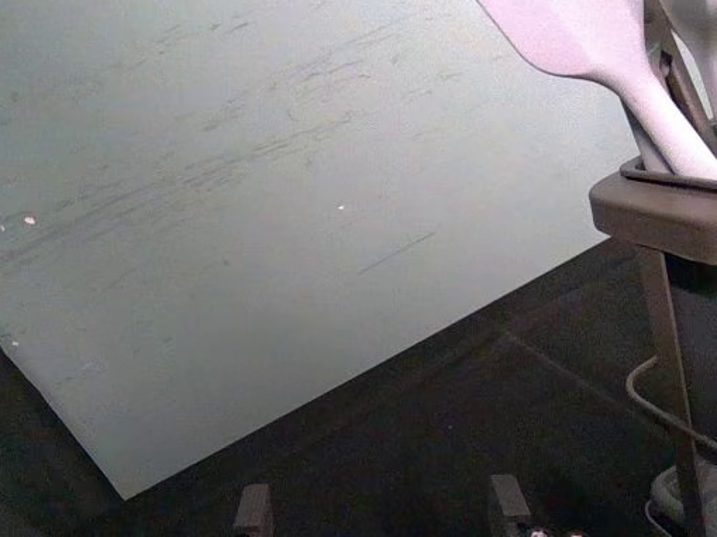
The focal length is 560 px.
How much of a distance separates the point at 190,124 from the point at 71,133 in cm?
12.1

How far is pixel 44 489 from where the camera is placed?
60.7 cm

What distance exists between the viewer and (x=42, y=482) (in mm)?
606

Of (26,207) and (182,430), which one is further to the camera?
(182,430)

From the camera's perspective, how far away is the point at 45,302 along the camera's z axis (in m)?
0.615

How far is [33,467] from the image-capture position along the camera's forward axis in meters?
0.599

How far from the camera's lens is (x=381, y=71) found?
26.02 inches

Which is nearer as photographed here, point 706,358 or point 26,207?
point 706,358

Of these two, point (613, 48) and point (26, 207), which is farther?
point (26, 207)

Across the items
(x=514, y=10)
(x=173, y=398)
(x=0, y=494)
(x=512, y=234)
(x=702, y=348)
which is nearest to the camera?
(x=514, y=10)

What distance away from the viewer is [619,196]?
174mm

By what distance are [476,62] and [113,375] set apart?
587 mm

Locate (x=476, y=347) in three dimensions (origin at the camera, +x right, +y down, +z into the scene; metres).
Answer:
(0.086, 0.057, 0.401)

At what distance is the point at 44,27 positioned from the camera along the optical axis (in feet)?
1.780

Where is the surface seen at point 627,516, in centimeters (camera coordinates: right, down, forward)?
(12.9, 11.9, 26.1)

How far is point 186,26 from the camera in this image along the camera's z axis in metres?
0.582

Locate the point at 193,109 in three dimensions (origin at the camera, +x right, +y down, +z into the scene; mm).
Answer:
(-180, -173, 607)

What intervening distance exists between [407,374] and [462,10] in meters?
0.479

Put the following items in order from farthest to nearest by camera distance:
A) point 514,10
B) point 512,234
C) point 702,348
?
point 512,234 → point 702,348 → point 514,10

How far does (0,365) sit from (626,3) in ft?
2.136

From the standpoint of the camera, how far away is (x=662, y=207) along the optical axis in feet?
0.517

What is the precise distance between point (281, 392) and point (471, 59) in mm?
491

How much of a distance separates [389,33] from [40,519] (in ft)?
2.219
